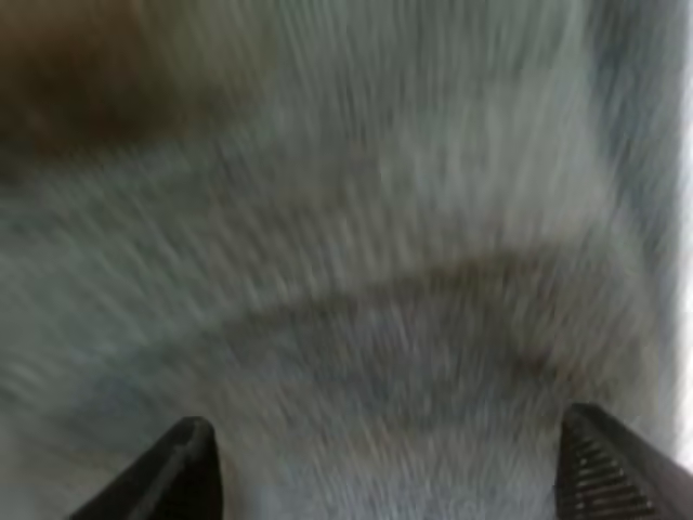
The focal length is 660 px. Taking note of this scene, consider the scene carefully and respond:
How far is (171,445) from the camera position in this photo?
0.090 meters

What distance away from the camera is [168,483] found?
8.3 centimetres

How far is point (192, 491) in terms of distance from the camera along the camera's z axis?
0.091m

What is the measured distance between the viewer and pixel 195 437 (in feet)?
0.308

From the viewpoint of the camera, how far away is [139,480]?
0.081 metres

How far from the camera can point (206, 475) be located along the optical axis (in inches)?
3.78

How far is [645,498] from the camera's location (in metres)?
0.077
